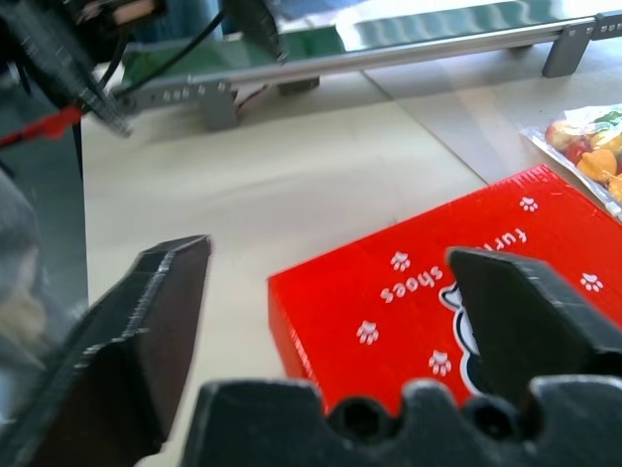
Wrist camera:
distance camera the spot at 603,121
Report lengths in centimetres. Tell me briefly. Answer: About 38.3 cm from the camera.
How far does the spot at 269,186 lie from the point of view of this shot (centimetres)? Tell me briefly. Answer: It's 36.6 cm away.
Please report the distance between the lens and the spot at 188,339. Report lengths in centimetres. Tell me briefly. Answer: About 8.0 cm.
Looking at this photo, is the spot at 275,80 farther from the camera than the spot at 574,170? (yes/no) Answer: yes
